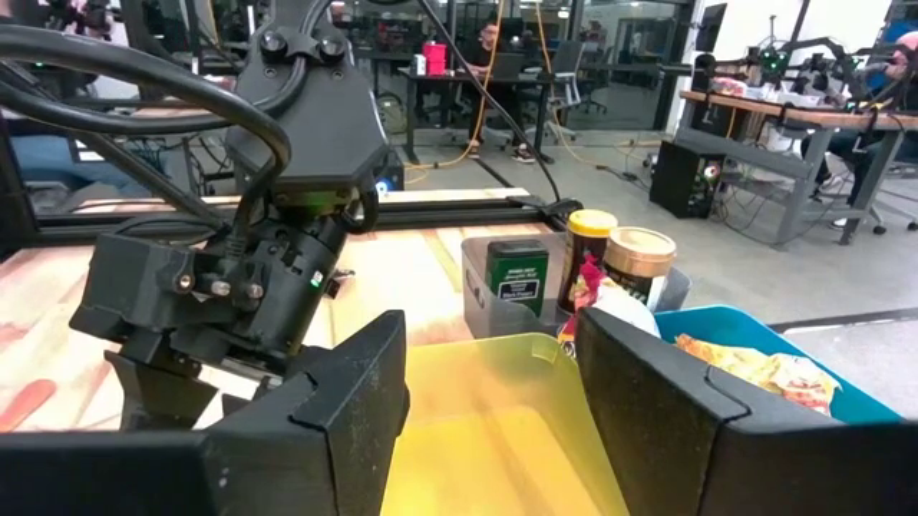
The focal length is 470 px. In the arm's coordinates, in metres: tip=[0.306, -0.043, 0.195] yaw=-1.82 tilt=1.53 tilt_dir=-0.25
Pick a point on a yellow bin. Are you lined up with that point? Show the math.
Yellow bin: at (488, 416)
Spot straight below the gripper: below the picture
Error right in the picture: about 0.017 m
Error up in the picture: about 0.200 m
Picture right, in the arm's axes = (cos(yaw), sin(yaw)) = (cos(-1.82), sin(-1.82)) = (-0.247, -0.969)
Picture up, in the arm's axes = (-sin(yaw), cos(yaw)) = (0.969, -0.247)
Move = error right * picture right + error up * picture up = 0.017 * (-0.247, -0.969) + 0.200 * (0.969, -0.247) = (0.190, -0.066) m
Goal = tip + move = (0.306, -0.043) + (0.190, -0.066) = (0.496, -0.109) m
Distance to move = sqrt(0.190^2 + (-0.066)^2) = 0.201 m
Lined up (within 0.02 m)? 0.201 >= 0.02, so no
